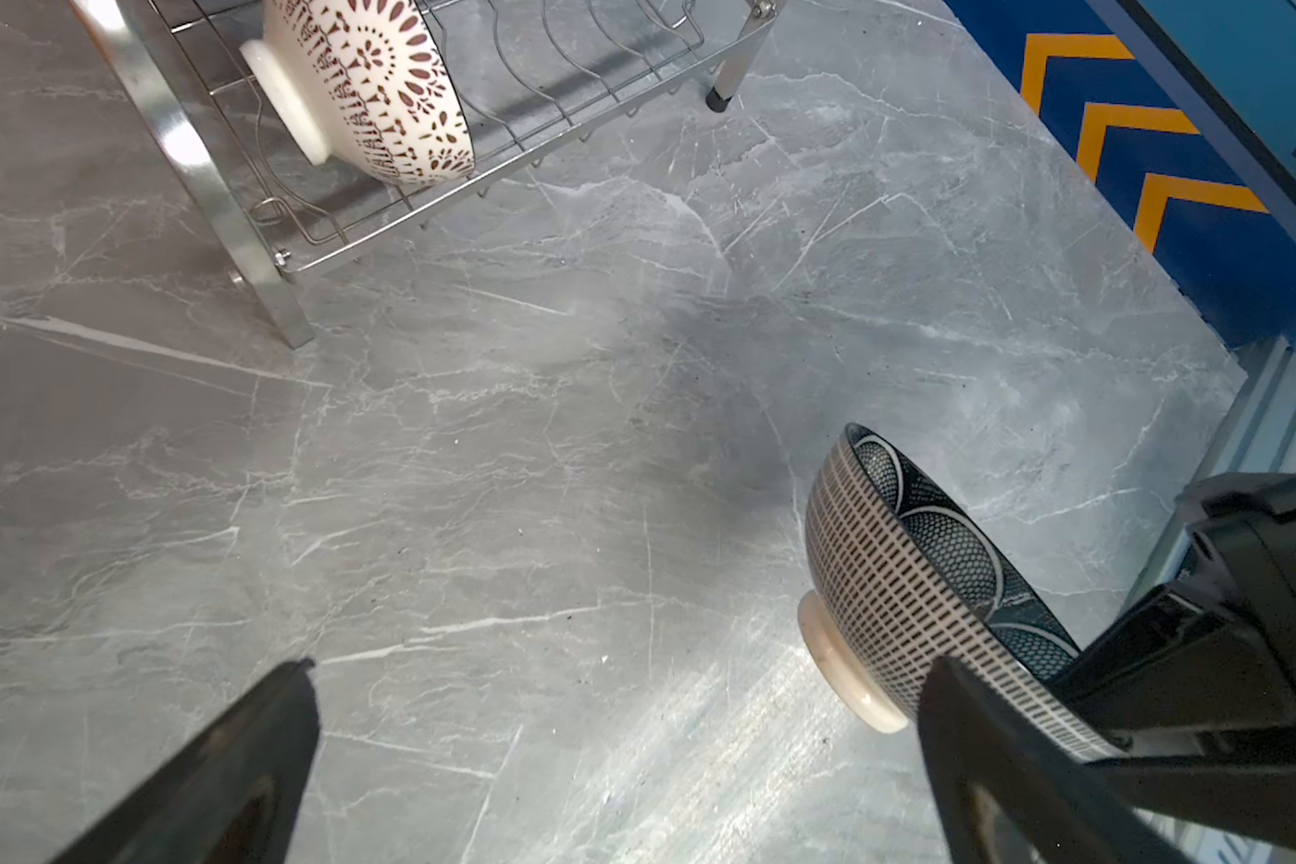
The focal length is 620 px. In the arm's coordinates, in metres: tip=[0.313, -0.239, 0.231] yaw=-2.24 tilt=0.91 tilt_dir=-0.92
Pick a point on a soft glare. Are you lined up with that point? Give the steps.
Soft glare: pixel (716, 758)
Where the gripper would land if lowered straight down: (479, 649)
Error right in the picture ≈ 0.118 m
Error up in the picture ≈ -0.047 m
Picture right, in the arm's axes = (cos(yaw), sin(yaw)) = (cos(-2.24), sin(-2.24)) = (-0.620, -0.784)
Picture up, in the arm's axes = (-sin(yaw), cos(yaw)) = (0.784, -0.620)
Move = error right * picture right + error up * picture up = 0.118 * (-0.620, -0.784) + (-0.047) * (0.784, -0.620) = (-0.110, -0.063) m
Goal = tip + move = (0.313, -0.239) + (-0.110, -0.063) = (0.203, -0.302) m
Distance to move = sqrt((-0.110)^2 + (-0.063)^2) = 0.127 m
Lined up (within 0.02 m)? 0.127 >= 0.02, so no
